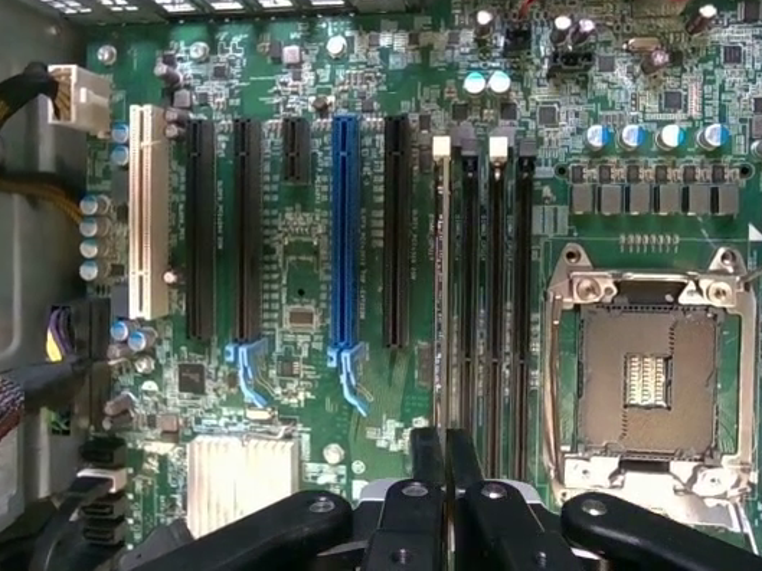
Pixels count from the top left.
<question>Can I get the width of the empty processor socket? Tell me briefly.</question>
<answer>For the empty processor socket, the width is 5.1 centimeters.</answer>
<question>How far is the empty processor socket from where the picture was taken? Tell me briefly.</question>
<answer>The depth of the empty processor socket is 21.4 centimeters.</answer>
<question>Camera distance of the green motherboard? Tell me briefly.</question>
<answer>The green motherboard is at a depth of 23.4 centimeters.</answer>
